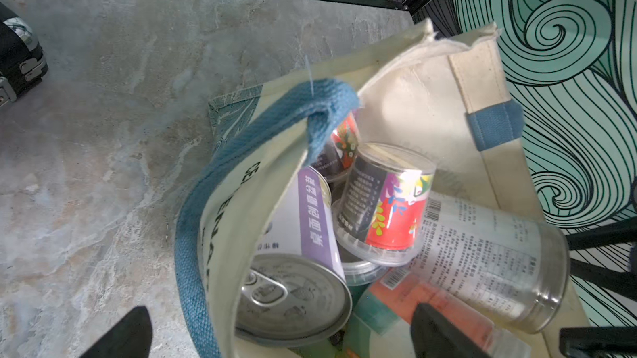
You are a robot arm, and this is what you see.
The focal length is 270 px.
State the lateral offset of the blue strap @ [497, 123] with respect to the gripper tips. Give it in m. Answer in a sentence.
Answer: Relative to the jaws, the side-to-side position of the blue strap @ [497, 123] is 0.200 m right.
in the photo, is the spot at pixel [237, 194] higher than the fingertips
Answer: Yes.
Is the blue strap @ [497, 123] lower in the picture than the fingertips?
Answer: No.
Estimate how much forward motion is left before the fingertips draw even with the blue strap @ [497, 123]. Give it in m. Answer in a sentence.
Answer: The along-axis distance from the fingertips to the blue strap @ [497, 123] works out to 0.175 m.
